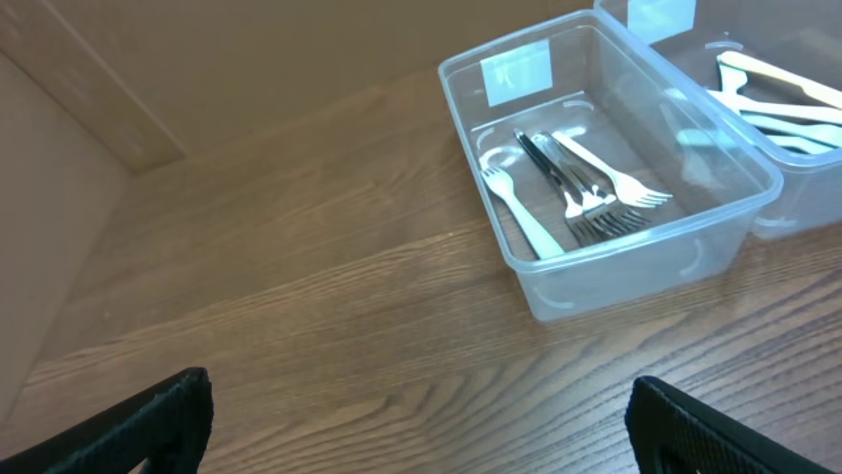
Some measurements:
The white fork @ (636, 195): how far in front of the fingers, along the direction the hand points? That'd be 313 mm.
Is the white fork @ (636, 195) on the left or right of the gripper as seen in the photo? Right for the white fork @ (636, 195).
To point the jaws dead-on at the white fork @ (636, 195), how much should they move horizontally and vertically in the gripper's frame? Shift 203 mm right and 70 mm down.
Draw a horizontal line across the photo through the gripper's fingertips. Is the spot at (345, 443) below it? Yes.
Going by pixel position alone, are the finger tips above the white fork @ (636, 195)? No.
